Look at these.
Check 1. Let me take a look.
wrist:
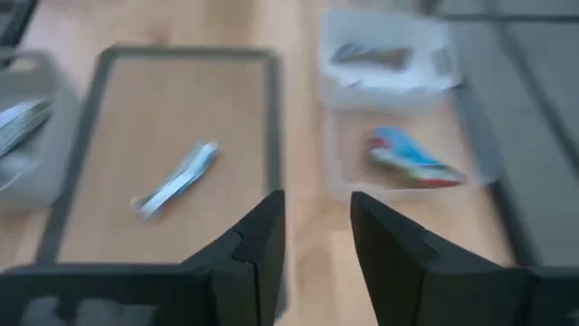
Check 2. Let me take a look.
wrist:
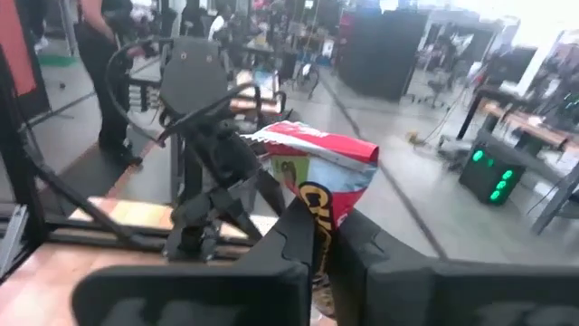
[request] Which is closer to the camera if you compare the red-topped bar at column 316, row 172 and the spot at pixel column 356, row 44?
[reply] red-topped bar at column 316, row 172
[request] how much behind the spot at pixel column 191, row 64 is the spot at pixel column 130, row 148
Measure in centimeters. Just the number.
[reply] 245.0
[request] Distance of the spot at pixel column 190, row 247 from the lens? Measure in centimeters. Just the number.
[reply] 74.9
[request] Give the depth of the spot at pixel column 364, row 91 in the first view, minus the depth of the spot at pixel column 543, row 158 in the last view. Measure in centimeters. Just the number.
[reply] -266.0
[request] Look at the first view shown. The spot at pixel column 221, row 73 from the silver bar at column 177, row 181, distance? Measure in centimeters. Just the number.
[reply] 20.6
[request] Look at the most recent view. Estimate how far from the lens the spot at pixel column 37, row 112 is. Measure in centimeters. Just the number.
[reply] 310.6
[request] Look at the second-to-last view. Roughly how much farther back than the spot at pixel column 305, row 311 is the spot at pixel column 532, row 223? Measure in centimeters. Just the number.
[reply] 99.7
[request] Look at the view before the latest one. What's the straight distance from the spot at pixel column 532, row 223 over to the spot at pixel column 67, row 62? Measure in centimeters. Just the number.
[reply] 178.6
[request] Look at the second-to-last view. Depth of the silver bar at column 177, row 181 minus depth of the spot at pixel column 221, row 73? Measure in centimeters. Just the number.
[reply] -10.4
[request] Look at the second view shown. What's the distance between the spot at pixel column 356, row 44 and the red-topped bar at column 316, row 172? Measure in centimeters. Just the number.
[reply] 527.9
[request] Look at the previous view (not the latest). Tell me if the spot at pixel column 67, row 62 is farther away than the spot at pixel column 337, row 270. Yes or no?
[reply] yes
